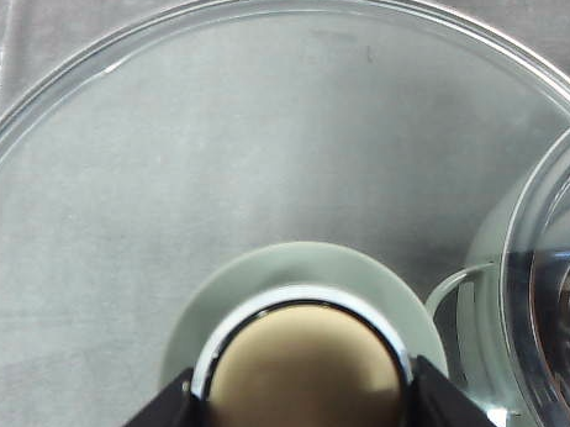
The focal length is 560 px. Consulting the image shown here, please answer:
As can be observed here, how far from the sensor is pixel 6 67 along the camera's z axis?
0.53 m

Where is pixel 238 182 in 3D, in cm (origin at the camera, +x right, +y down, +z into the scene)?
(-3.7, -2.5, 45.7)

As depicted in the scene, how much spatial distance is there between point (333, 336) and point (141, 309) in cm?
35.5

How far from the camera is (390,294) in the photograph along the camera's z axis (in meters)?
0.13

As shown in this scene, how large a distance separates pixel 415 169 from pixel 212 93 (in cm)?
18.4

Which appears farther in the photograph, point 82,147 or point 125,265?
point 82,147

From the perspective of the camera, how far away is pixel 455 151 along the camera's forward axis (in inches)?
17.03

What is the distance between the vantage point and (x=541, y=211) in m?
0.28

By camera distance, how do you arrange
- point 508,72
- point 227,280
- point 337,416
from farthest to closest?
1. point 508,72
2. point 227,280
3. point 337,416

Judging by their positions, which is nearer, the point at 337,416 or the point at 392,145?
the point at 337,416

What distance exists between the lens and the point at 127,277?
1.473 feet

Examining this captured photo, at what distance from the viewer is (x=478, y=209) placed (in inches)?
16.37

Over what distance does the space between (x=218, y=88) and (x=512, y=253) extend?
0.30 meters

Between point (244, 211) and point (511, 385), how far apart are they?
248mm

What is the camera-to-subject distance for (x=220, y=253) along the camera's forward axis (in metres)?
0.44

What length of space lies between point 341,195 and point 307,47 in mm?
138

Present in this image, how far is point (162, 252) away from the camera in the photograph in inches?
17.72

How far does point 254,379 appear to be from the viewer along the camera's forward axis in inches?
4.24

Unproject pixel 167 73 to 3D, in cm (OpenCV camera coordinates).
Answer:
(-10.2, -12.1, 50.1)

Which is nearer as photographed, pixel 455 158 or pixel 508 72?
pixel 508 72

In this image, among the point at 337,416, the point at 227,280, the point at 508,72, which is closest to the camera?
the point at 337,416

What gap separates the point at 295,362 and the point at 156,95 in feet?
1.39

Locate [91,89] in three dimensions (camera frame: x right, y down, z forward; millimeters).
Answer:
(-58, -37, 174)
